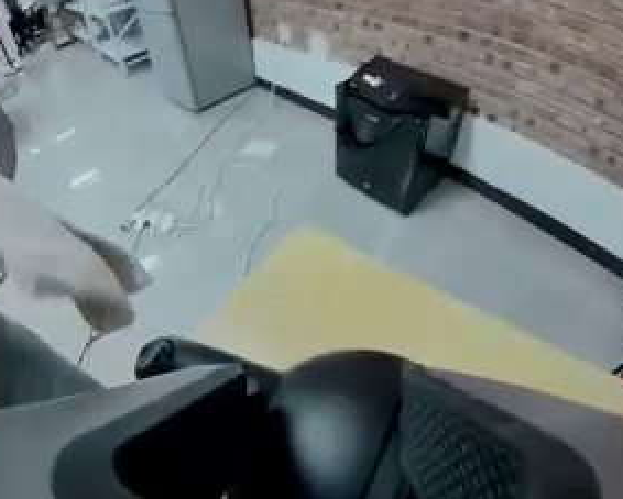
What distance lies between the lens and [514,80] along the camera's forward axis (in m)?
1.071

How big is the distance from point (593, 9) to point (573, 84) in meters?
0.279

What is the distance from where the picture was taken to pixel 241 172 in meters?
1.599

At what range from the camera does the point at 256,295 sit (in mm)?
409

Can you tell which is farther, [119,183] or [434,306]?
[119,183]

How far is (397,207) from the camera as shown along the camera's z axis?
139.1 centimetres

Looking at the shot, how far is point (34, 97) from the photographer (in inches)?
90.94

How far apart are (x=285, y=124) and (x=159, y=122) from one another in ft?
2.686

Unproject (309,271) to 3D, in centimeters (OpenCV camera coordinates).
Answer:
(-0.3, 2.8, 42.4)

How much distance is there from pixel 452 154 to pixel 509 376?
1382 millimetres

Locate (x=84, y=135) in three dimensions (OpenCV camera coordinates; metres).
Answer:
(-1.507, -0.714, 1.879)

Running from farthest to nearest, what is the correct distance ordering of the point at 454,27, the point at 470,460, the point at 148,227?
the point at 148,227 → the point at 454,27 → the point at 470,460

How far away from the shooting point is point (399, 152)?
1190 millimetres

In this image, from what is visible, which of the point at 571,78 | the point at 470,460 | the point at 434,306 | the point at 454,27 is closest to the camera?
the point at 470,460

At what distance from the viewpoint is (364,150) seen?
1313 mm

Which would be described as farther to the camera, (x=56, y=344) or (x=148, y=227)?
(x=148, y=227)

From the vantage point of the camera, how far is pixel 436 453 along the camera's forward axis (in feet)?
0.259

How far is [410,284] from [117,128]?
2.186 metres

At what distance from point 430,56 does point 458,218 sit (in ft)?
2.426

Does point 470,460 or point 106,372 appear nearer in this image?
point 470,460

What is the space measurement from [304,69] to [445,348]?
1889 mm

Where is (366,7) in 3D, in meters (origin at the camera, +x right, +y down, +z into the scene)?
(0.256, -1.131, 1.304)

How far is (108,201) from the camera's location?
4.950ft
